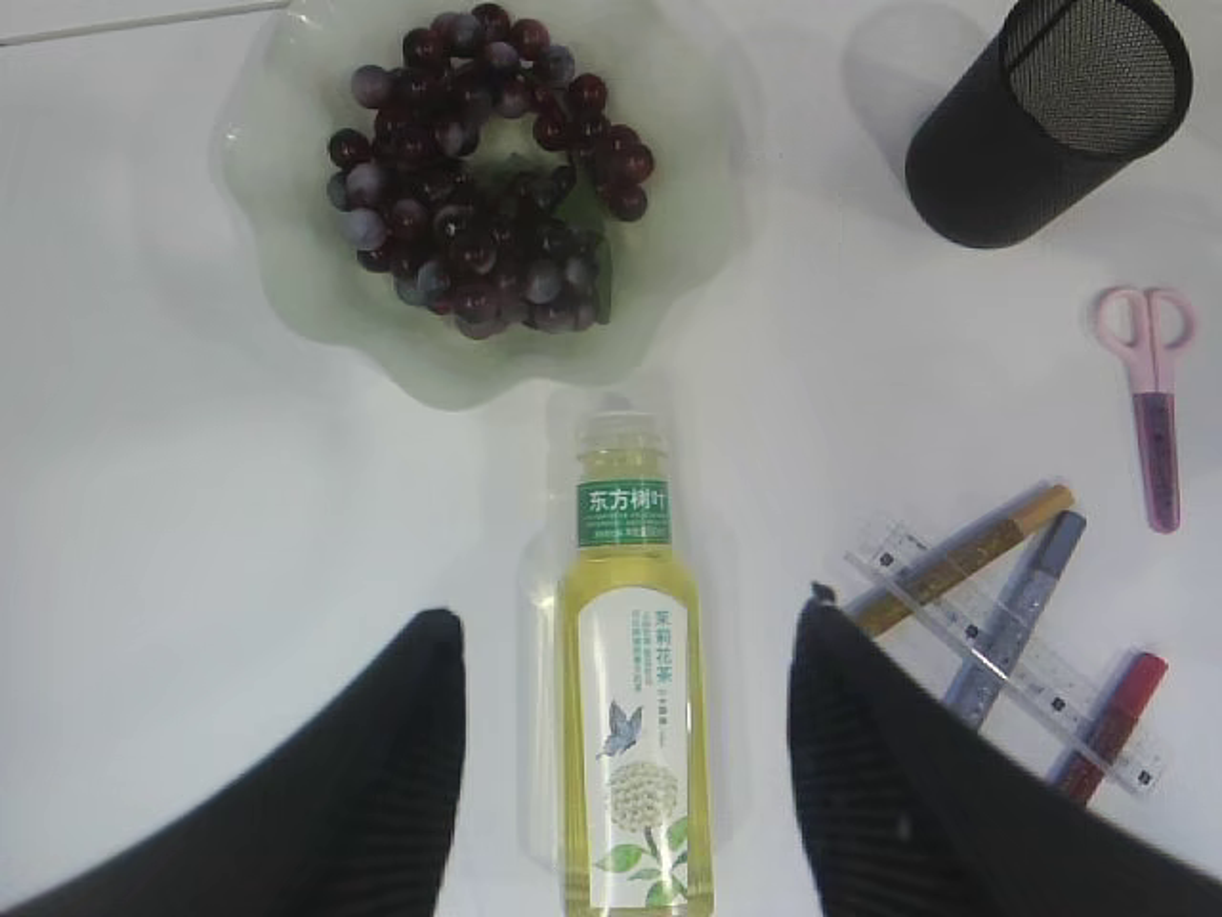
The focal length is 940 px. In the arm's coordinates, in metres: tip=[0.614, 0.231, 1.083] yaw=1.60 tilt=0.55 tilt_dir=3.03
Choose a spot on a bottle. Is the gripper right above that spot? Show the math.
Bottle: at (634, 831)
Where the gripper would land: (561, 617)
Gap right in the picture ≈ 0.029 m
Gap up in the picture ≈ -0.079 m
Picture right, in the arm's axes = (cos(yaw), sin(yaw)) = (cos(1.60), sin(1.60)) = (-0.029, 1.000)
Picture up, in the arm's axes = (-sin(yaw), cos(yaw)) = (-1.000, -0.029)
Move = gap right × picture right + gap up × picture up = 0.029 × (-0.029, 1.000) + (-0.079) × (-1.000, -0.029) = (0.078, 0.031) m
Target = tip + move = (0.614, 0.231) + (0.078, 0.031) = (0.692, 0.262) m
Distance to move = √(0.078² + 0.031²) = 0.084 m
Lined up (within 0.02 m)? 0.084 ≥ 0.02, so no
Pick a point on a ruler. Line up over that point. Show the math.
Ruler: at (969, 616)
Where the gripper would land: (561, 617)
Gap right in the picture ≈ 0.190 m
Gap up in the picture ≈ 0.001 m
Picture right, in the arm's axes = (cos(yaw), sin(yaw)) = (cos(1.60), sin(1.60)) = (-0.029, 1.000)
Picture up, in the arm's axes = (-sin(yaw), cos(yaw)) = (-1.000, -0.029)
Move = gap right × picture right + gap up × picture up = 0.190 × (-0.029, 1.000) + 0.001 × (-1.000, -0.029) = (-0.007, 0.190) m
Target = tip + move = (0.614, 0.231) + (-0.007, 0.190) = (0.607, 0.421) m
Distance to move = √((-0.007)² + 0.190²) = 0.190 m
Already lined up (within 0.02 m)? 0.190 ≥ 0.02, so no
